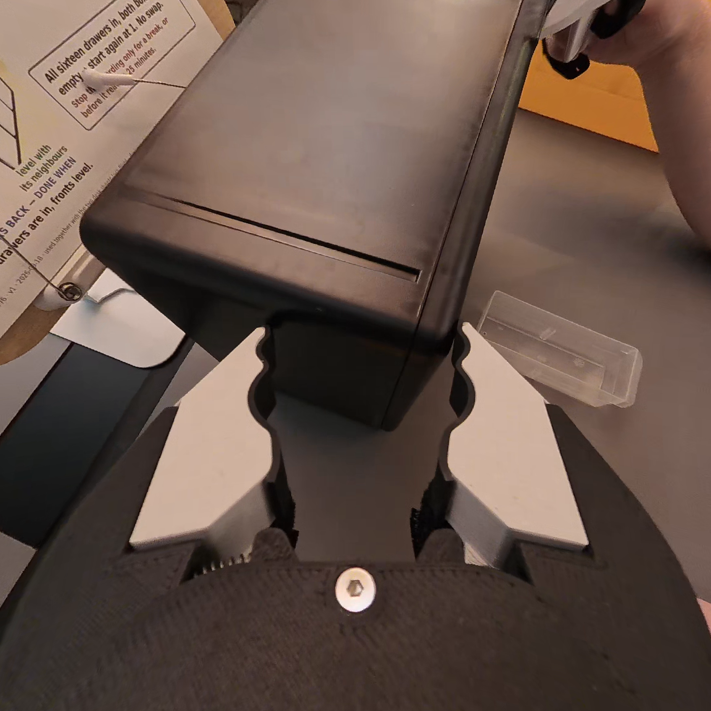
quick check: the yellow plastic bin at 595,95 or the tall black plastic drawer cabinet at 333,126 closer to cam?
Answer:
the tall black plastic drawer cabinet
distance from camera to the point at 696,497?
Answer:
29.2 cm
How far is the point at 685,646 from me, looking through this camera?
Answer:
4.6 cm
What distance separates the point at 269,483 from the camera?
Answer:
7.1 cm
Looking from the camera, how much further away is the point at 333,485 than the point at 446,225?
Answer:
16.7 cm
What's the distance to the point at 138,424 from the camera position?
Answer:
32.8 cm
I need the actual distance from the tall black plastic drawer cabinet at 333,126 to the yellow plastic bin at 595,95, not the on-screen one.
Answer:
46.0 cm
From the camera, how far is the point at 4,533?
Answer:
29.8 cm
